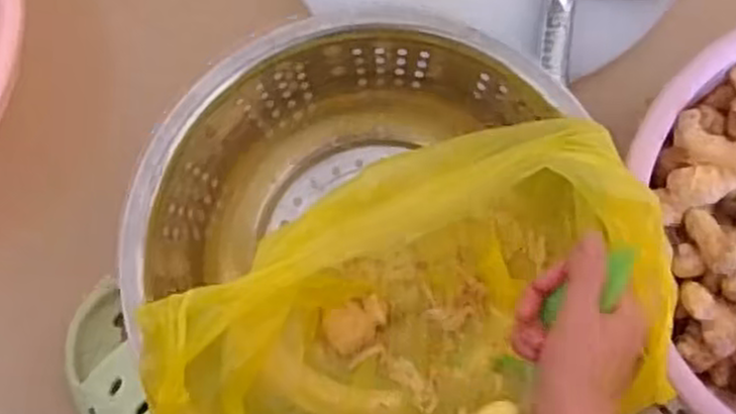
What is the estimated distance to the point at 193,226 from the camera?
0.600 meters

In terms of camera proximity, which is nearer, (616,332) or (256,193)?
(616,332)

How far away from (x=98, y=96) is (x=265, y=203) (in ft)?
0.758

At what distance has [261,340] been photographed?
545 millimetres

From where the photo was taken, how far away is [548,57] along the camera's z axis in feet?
1.988

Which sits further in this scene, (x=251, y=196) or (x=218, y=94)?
(x=251, y=196)

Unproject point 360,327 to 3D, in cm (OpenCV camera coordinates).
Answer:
(-0.5, 9.6, 61.2)

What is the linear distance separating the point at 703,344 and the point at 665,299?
10.9 cm

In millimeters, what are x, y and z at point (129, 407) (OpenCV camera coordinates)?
(-175, 148, 575)

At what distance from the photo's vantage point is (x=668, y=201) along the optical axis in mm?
538

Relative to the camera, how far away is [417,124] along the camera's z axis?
640mm

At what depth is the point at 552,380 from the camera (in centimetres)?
42.9

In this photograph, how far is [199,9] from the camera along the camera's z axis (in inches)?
30.22

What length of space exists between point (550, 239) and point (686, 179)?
116 millimetres

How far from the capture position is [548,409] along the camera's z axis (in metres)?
0.428

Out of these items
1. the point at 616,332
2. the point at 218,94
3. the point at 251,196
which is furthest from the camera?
the point at 251,196

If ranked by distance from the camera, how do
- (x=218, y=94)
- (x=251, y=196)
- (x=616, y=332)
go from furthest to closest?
(x=251, y=196) > (x=218, y=94) > (x=616, y=332)

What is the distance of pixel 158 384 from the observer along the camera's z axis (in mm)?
511

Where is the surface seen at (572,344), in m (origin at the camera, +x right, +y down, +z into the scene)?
(0.116, 0.078, 0.431)

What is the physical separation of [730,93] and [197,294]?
0.411 metres

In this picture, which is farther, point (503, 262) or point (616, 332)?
point (503, 262)

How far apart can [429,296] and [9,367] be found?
0.381m

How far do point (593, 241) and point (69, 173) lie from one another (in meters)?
0.493
